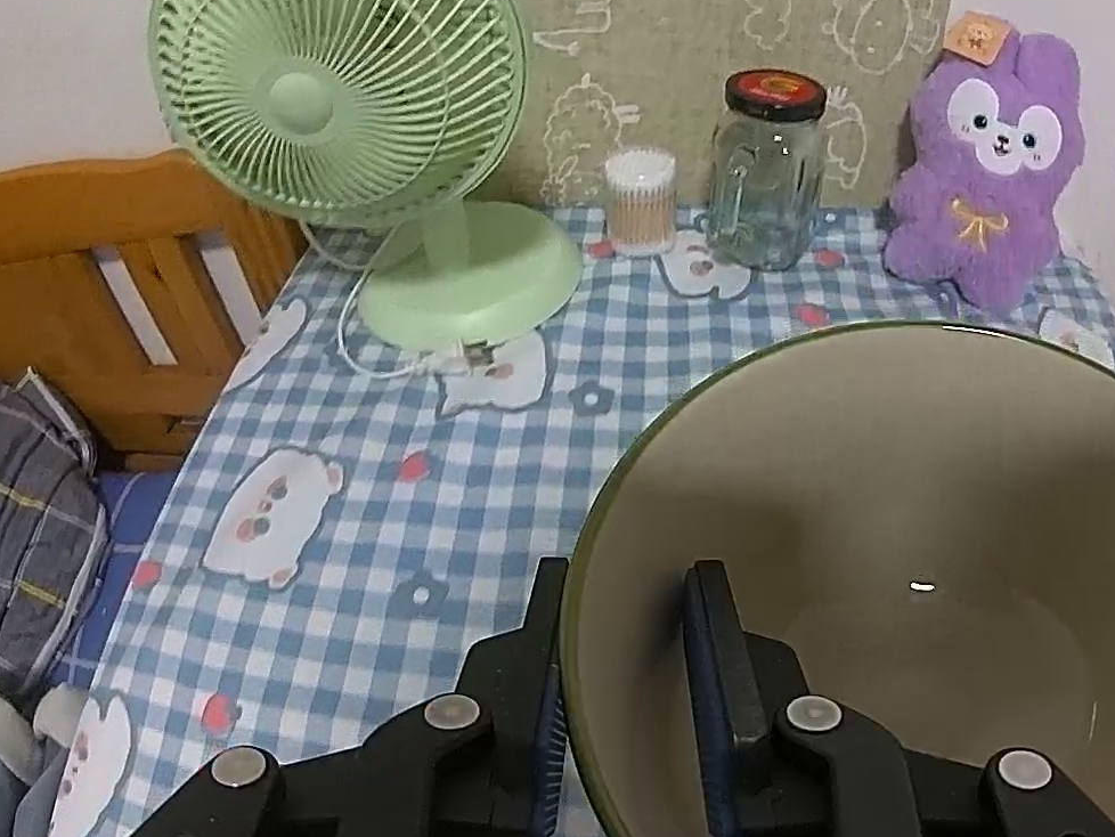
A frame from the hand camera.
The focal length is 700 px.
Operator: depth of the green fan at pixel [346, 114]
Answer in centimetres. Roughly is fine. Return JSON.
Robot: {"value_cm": 30}
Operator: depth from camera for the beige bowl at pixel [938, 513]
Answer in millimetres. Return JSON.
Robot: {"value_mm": 137}
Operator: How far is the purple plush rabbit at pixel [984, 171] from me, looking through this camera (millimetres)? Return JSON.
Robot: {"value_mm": 438}
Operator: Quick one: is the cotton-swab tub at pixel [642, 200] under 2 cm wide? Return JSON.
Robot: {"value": false}
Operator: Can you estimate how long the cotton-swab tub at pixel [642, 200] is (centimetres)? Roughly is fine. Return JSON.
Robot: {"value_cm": 8}
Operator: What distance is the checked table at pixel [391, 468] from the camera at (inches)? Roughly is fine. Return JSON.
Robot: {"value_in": 16}
